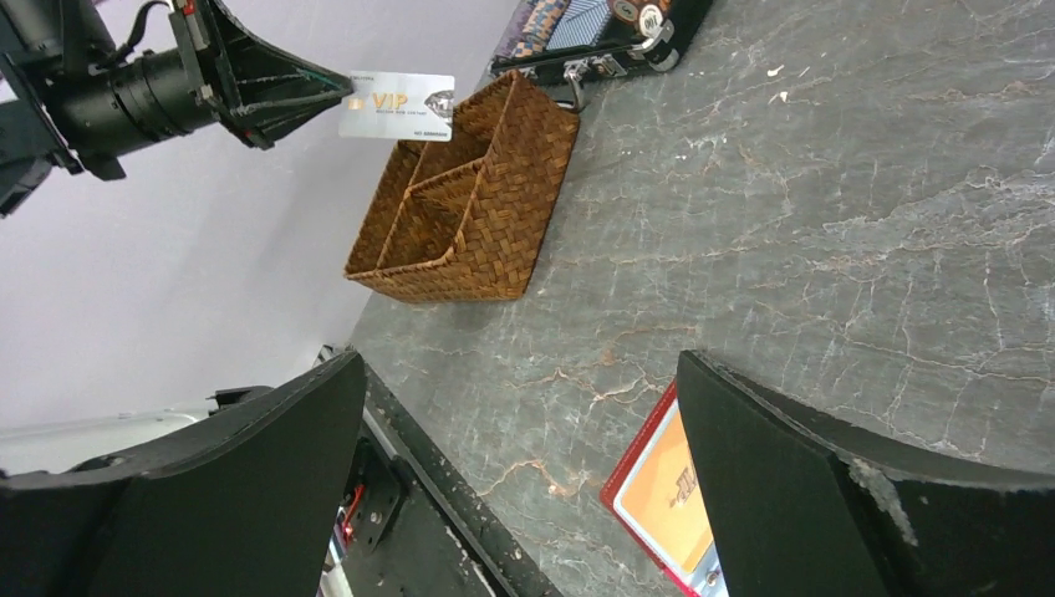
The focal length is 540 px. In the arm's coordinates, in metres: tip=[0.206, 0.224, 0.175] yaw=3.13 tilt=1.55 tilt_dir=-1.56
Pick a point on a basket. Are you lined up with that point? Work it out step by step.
Basket: pixel (459, 260)
Spot straight below the gripper: (793, 493)
Error right in the picture ≈ -0.170 m
Error up in the picture ≈ 0.207 m
Picture right, in the arm's axes = (cos(yaw), sin(yaw)) = (cos(3.13), sin(3.13)) = (-1.000, 0.012)
Picture up, in the arm's axes = (-sin(yaw), cos(yaw)) = (-0.012, -1.000)
Move = error right × picture right + error up × picture up = -0.170 × (-1.000, 0.012) + 0.207 × (-0.012, -1.000) = (0.168, -0.209) m
Goal = tip + move = (0.206, 0.224) + (0.168, -0.209) = (0.374, 0.015) m
Distance to move = √(0.168² + (-0.209)²) = 0.268 m
Lined up (within 0.02 m)? 0.268 ≥ 0.02, so no
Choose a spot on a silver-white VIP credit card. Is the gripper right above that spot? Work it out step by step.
Silver-white VIP credit card: pixel (401, 102)
Spot straight below the gripper: (793, 493)
Error right in the picture ≈ -0.137 m
Error up in the picture ≈ 0.290 m
Picture right, in the arm's axes = (cos(yaw), sin(yaw)) = (cos(3.13), sin(3.13)) = (-1.000, 0.012)
Picture up, in the arm's axes = (-sin(yaw), cos(yaw)) = (-0.012, -1.000)
Move = error right × picture right + error up × picture up = -0.137 × (-1.000, 0.012) + 0.290 × (-0.012, -1.000) = (0.134, -0.292) m
Goal = tip + move = (0.206, 0.224) + (0.134, -0.292) = (0.340, -0.068) m
Distance to move = √(0.134² + (-0.292)²) = 0.321 m
Lined up (within 0.02 m)? 0.321 ≥ 0.02, so no
